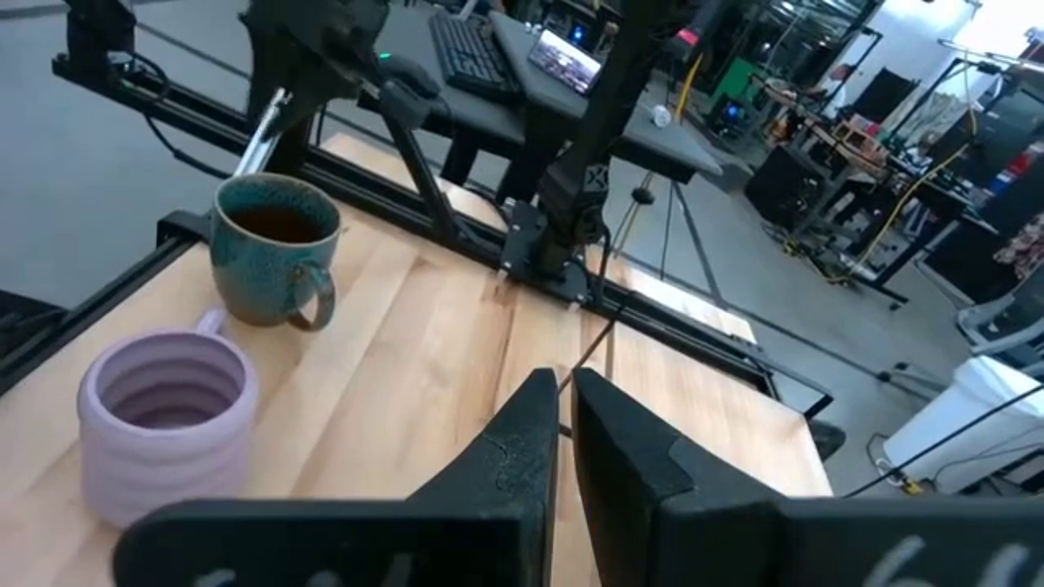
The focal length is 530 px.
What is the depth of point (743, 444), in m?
0.403
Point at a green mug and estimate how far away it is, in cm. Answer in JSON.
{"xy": [278, 217], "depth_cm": 47.4}
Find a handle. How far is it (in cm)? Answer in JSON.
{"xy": [305, 271], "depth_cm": 42.2}
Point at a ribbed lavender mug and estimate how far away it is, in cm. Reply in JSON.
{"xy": [168, 385], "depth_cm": 32.9}
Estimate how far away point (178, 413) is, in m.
0.343
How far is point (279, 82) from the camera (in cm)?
39.1
